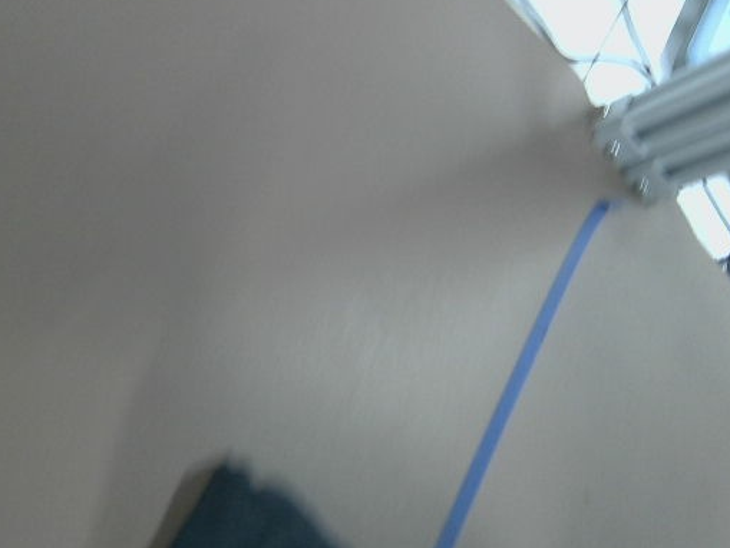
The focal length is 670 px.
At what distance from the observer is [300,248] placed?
0.30 m

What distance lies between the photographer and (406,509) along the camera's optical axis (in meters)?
0.30

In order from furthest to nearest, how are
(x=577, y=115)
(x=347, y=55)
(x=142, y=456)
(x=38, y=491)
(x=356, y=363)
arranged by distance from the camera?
(x=577, y=115) → (x=347, y=55) → (x=356, y=363) → (x=142, y=456) → (x=38, y=491)

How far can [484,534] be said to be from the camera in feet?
1.07

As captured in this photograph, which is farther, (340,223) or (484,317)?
(484,317)

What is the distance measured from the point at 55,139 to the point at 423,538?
23.3cm

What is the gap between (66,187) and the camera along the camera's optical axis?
254 millimetres

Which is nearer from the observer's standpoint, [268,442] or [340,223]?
[268,442]

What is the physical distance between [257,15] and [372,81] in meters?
0.07

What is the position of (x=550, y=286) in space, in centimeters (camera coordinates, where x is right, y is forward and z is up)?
(10.7, 39.3, -0.7)

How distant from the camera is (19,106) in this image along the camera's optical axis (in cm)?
25.0

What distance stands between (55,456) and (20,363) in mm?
36

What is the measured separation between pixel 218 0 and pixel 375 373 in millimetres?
189

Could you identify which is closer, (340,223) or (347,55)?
(340,223)

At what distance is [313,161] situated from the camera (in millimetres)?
320

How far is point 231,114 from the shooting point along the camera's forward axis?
0.30 metres

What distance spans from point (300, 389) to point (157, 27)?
0.558ft

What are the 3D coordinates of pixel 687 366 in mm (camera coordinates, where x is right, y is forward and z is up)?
(212, 450, -61)

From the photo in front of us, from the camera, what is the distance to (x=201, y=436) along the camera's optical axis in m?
0.26

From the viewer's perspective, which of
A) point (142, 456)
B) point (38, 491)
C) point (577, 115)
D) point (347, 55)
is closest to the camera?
point (38, 491)

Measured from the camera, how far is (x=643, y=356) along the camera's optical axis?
0.43 meters

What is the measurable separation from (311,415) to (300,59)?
17.2 centimetres

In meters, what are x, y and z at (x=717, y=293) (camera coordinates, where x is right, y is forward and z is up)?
(0.251, 0.488, -0.014)
